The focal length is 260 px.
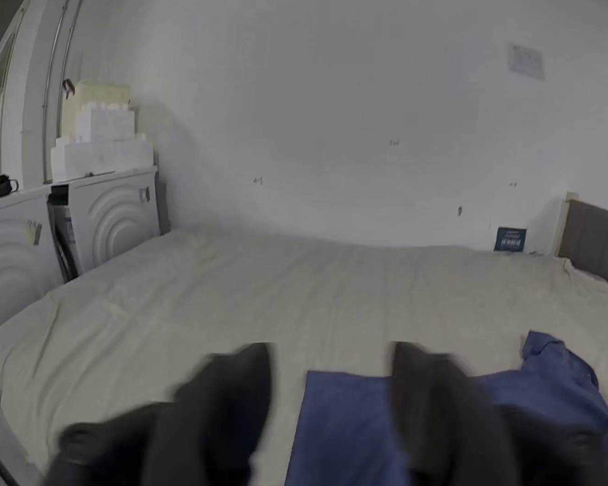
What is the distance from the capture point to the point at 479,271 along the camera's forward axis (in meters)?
0.81

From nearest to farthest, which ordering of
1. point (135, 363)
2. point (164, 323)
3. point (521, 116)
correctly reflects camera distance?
1. point (135, 363)
2. point (164, 323)
3. point (521, 116)

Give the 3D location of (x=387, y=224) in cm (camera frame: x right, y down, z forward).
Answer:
(38.4, -8.6, 116.6)

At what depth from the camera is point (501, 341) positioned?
0.46 meters

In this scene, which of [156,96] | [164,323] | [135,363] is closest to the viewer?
[135,363]

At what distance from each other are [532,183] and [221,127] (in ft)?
5.24

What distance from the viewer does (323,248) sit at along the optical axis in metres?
1.09

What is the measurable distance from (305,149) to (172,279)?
794mm

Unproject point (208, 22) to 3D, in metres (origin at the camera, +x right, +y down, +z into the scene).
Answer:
(-0.572, -1.205, 1.051)

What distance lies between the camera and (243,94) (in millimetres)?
1144

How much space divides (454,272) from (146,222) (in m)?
1.47

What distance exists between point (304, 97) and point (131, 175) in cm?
93.0

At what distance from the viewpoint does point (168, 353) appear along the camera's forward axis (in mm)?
476

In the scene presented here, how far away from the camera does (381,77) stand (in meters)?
0.97

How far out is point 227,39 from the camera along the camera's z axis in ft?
3.49

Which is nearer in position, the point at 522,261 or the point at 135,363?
the point at 135,363

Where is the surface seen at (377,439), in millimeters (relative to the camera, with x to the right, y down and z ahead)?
(100, 296, 309)

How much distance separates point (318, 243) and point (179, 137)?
3.245 feet

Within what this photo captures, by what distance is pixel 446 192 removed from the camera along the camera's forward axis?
105.3 centimetres

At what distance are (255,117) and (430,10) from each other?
1008mm

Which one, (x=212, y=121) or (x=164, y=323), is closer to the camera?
(x=164, y=323)

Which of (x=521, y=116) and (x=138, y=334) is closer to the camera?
(x=138, y=334)

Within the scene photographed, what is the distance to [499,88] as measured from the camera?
824mm
